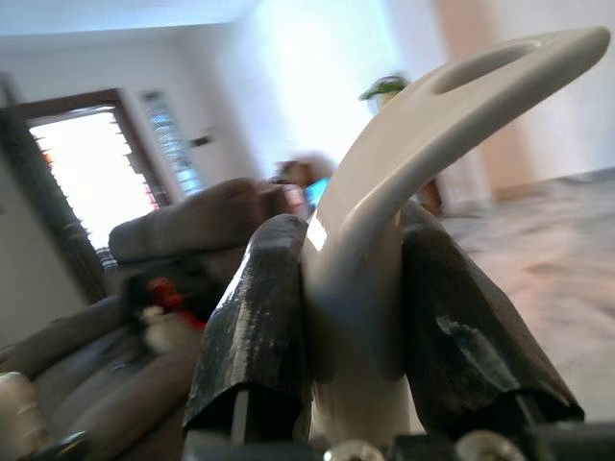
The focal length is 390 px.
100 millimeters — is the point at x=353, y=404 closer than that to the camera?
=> yes
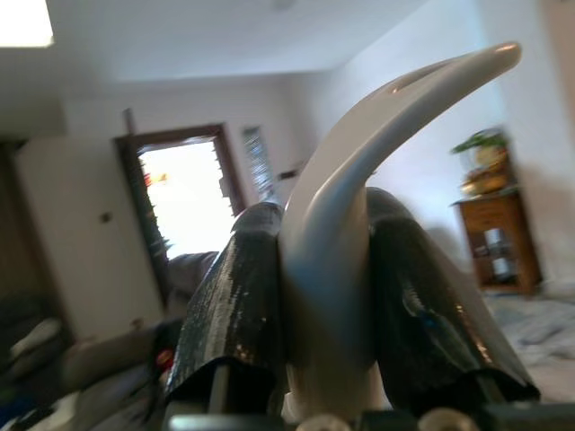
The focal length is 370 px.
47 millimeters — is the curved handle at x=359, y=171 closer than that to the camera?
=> no
